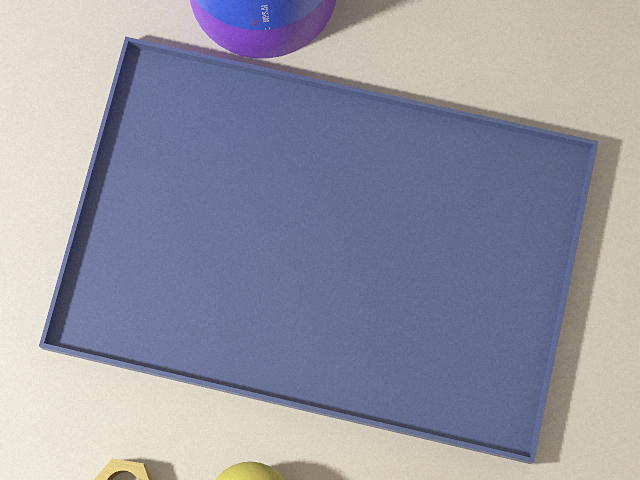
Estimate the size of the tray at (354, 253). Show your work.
Actual span ~ 24.0 cm
Opposite edges: (82, 191), (565, 302)
Apparent span = sqrt((565 - 82)**2 + (302 - 191)**2) = 496 px
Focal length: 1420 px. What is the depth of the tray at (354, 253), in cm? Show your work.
Depth = focal length * actual span / apparent span = 1420 * 24.0 / 496 = 68.7 cm
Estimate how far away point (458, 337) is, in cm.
68.6
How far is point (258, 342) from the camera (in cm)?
68.6
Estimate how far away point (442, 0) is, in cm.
72.6
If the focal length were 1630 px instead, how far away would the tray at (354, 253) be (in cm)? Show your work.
Depth = focal length * actual span / apparent span = 1630 * 24.0 / 496 = 78.9 cm
